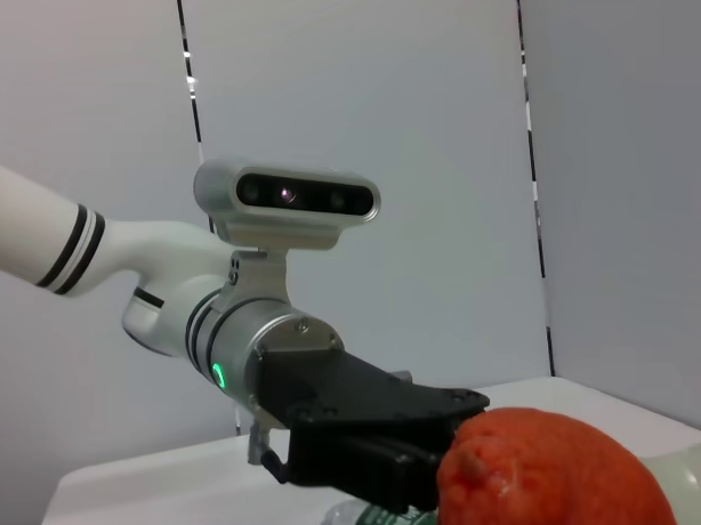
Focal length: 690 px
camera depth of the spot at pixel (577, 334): 83.7 centimetres
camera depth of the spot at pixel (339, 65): 81.5 centimetres
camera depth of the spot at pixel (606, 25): 71.0 centimetres
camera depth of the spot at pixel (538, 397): 81.2 centimetres
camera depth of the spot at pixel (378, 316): 84.6 centimetres
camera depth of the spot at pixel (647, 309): 70.9 centimetres
